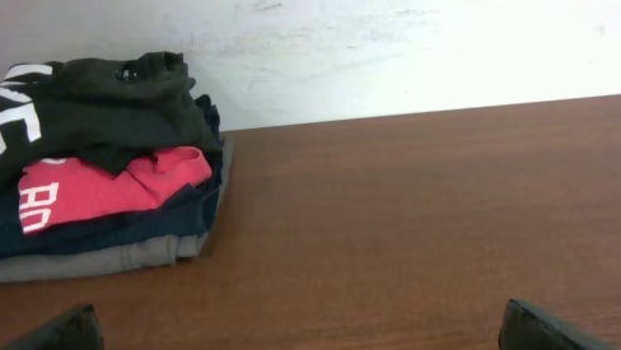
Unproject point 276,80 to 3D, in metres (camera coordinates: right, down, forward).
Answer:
(-0.048, -0.135, 0.592)

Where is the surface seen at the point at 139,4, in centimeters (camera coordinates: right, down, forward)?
(-22.5, -22.4, 53.7)

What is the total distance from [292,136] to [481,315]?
35.7 centimetres

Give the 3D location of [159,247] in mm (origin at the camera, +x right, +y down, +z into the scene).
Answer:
(-131, 63, 356)

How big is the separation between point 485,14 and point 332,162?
290 mm

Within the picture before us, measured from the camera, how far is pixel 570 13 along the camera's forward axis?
55.6 centimetres

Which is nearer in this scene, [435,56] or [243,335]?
[243,335]

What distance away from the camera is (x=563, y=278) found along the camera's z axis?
12.61 inches

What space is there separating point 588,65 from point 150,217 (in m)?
0.615

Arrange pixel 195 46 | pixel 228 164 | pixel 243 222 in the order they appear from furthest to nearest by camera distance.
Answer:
pixel 195 46, pixel 228 164, pixel 243 222

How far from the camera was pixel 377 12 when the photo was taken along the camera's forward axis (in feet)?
1.803

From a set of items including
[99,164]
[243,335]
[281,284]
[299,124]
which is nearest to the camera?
[243,335]

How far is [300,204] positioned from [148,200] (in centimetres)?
15.2

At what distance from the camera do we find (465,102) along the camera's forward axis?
0.614 metres

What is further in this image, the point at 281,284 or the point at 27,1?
the point at 27,1

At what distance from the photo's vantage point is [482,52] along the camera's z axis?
57.9cm

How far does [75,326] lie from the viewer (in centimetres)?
8.4

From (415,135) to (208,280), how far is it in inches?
13.23

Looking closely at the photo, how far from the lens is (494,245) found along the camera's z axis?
35.9cm

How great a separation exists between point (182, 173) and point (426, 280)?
23.4cm

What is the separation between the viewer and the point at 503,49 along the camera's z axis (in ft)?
1.891

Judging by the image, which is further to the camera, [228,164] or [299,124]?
[299,124]

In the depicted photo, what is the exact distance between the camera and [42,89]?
40.0 cm
